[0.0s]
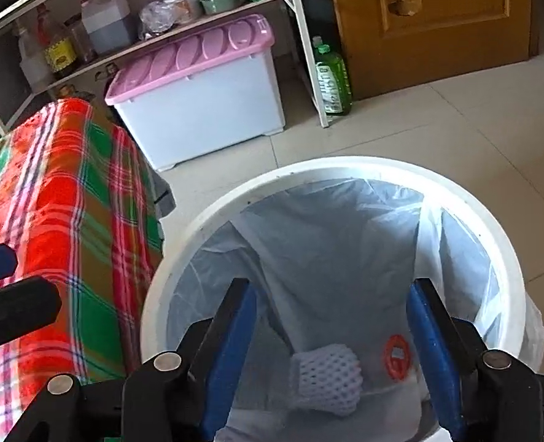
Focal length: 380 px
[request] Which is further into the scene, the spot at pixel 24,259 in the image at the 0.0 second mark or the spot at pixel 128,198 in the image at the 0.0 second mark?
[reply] spot at pixel 128,198 in the image at the 0.0 second mark
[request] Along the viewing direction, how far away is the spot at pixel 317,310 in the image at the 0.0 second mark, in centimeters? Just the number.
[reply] 35.7
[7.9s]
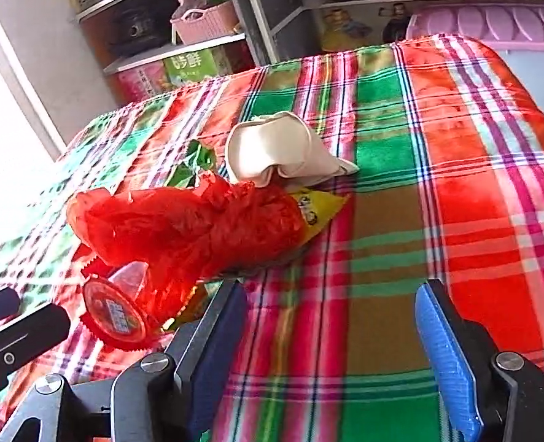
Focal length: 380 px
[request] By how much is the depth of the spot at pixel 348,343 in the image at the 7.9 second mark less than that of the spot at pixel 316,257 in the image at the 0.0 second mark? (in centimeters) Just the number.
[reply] 15.8
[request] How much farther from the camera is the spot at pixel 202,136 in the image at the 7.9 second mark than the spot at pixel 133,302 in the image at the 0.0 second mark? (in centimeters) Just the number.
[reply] 5.3
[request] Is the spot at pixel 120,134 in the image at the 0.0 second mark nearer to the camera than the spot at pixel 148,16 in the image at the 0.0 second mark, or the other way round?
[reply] spot at pixel 120,134 in the image at the 0.0 second mark
